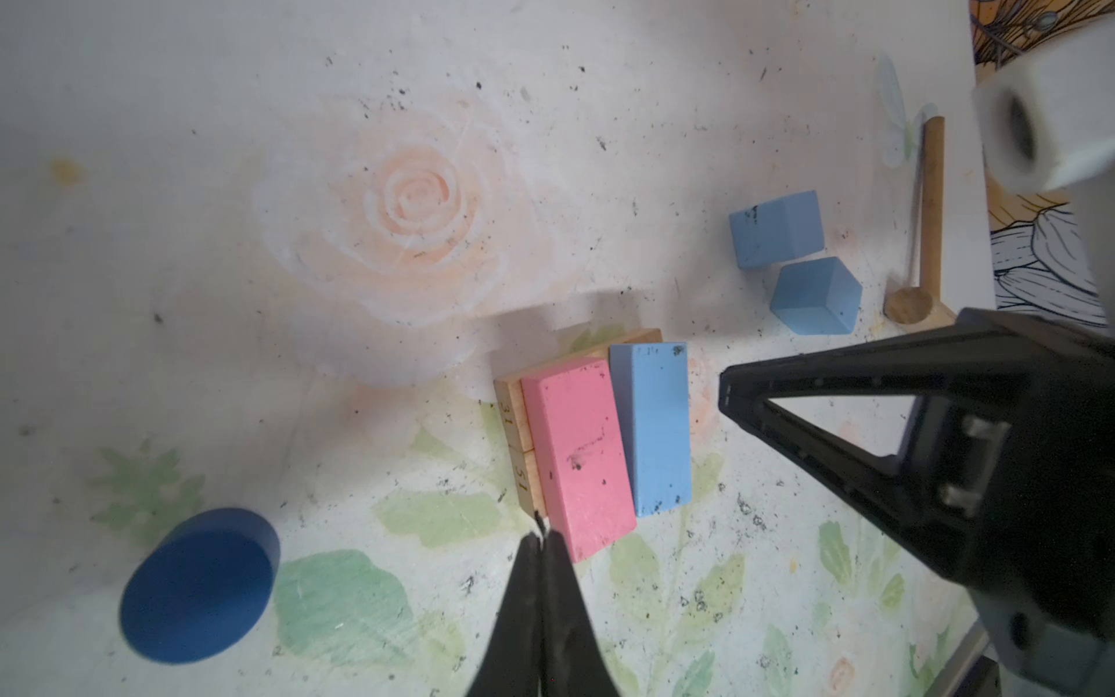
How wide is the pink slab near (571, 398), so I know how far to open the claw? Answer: roughly 31 millimetres
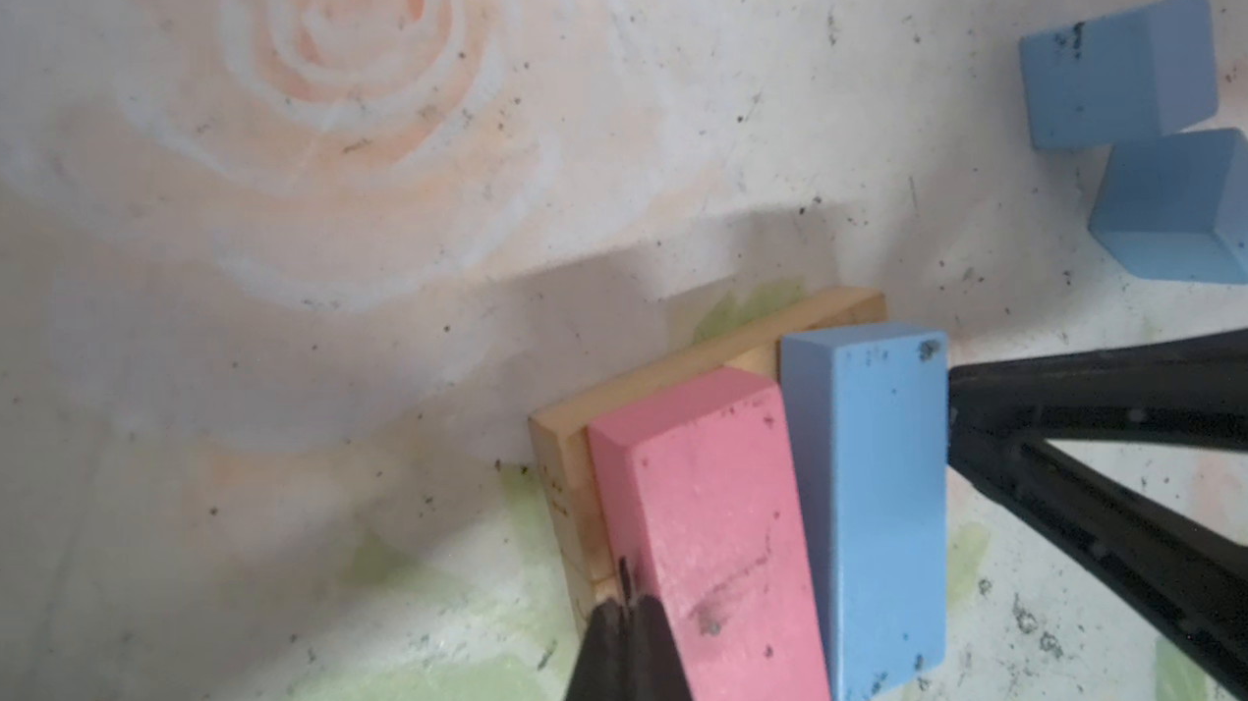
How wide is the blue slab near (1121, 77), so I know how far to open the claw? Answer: roughly 28 millimetres
